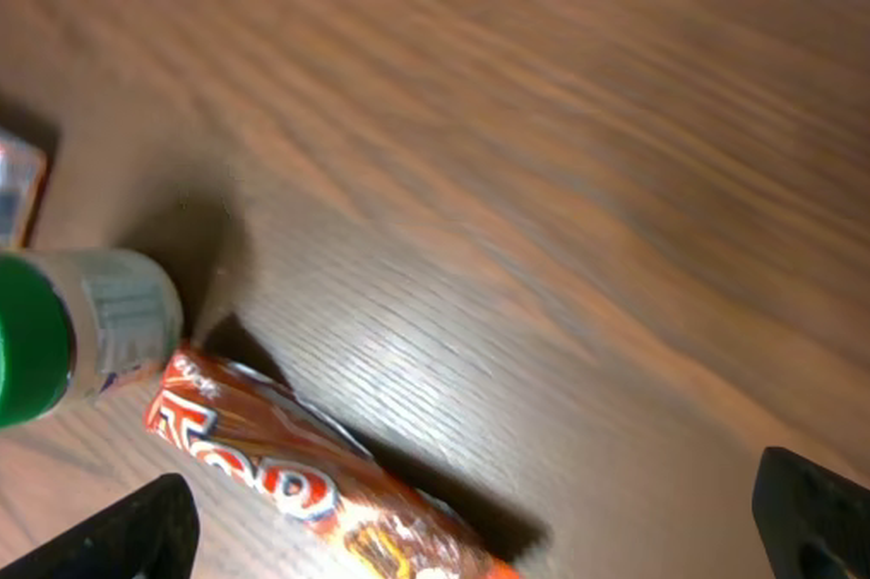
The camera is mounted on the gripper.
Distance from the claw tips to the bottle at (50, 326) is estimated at 18.2 centimeters.
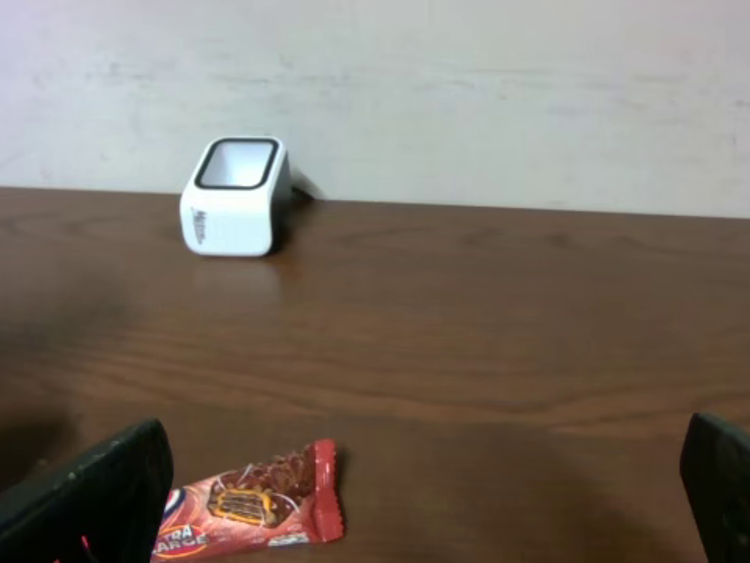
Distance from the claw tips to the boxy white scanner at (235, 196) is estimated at 42.7 centimeters.
